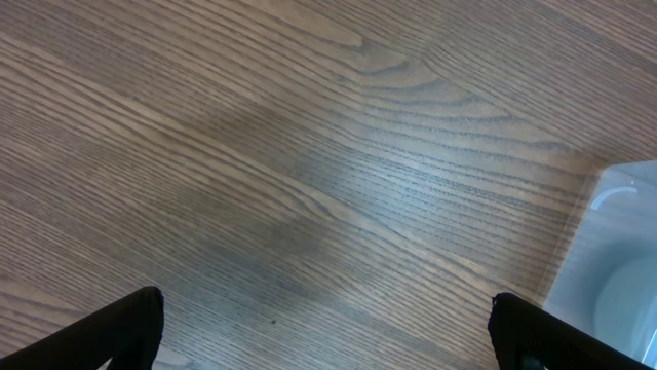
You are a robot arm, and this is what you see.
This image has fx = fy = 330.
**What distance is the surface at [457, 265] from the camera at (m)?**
0.264 meters

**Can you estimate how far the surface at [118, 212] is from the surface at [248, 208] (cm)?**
9.8 centimeters

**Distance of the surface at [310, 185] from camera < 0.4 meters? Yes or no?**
yes

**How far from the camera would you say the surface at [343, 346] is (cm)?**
26.2 centimeters

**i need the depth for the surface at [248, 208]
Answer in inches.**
10.1 inches

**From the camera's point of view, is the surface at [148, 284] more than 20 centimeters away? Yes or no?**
yes

